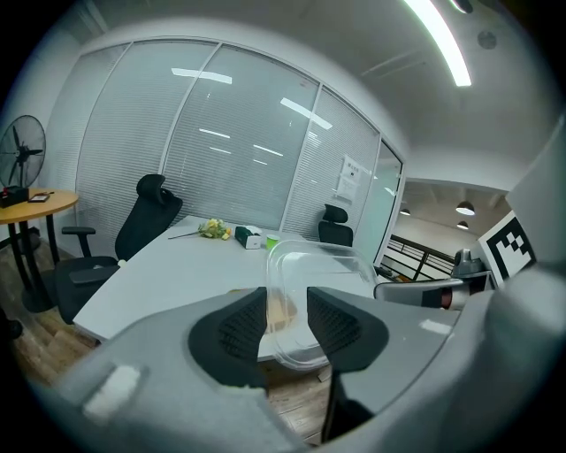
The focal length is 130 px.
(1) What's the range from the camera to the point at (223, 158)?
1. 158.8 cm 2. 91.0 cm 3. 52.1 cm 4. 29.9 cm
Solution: 2
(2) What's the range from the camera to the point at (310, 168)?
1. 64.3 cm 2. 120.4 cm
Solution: 2
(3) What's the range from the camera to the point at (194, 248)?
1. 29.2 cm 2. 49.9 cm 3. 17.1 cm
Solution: 2
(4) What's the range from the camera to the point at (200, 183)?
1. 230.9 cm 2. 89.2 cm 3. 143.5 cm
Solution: 2
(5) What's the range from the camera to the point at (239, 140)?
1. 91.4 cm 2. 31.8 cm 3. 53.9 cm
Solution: 1
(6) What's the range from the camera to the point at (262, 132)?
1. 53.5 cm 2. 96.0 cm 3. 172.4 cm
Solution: 2
